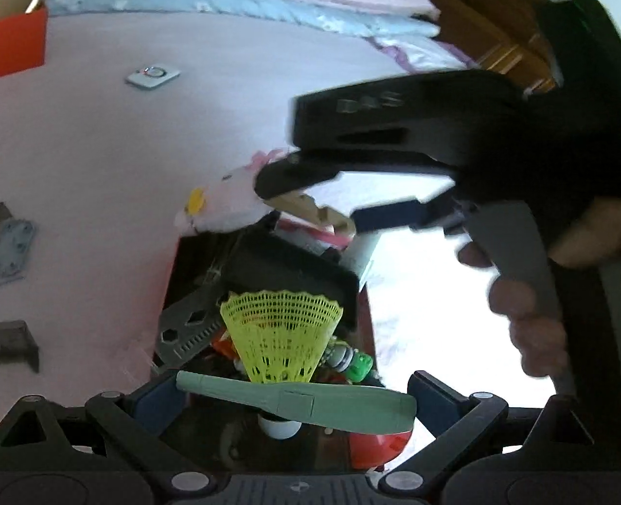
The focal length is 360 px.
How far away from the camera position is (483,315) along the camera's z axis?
52.7 centimetres

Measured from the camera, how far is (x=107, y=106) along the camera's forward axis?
47.1 centimetres

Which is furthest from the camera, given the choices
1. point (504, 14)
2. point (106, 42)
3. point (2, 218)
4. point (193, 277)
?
point (504, 14)

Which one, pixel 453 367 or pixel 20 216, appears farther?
pixel 453 367

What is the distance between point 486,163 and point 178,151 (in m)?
0.44

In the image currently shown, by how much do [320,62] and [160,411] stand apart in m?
0.98

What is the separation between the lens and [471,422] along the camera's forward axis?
78 mm

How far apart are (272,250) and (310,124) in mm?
145

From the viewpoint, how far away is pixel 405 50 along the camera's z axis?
50.88 inches

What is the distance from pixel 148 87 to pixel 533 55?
1.61 metres

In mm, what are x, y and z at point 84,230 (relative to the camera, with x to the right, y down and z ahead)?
(-243, -29, 339)

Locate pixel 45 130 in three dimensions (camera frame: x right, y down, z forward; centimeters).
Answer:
(-37.2, -18.5, 39.6)

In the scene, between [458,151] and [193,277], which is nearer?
[458,151]

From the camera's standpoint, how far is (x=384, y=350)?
1.340ft

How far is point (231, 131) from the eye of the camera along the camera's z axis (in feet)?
1.78

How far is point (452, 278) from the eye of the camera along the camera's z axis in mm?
546

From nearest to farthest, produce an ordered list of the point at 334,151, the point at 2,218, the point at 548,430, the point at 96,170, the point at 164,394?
1. the point at 548,430
2. the point at 164,394
3. the point at 334,151
4. the point at 2,218
5. the point at 96,170

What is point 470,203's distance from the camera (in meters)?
0.13

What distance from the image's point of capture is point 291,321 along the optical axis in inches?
7.43

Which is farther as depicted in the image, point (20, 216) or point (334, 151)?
point (20, 216)

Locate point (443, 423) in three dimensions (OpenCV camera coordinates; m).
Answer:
(0.045, 0.056, 0.105)

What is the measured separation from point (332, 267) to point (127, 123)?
39.2cm

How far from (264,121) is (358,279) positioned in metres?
0.41
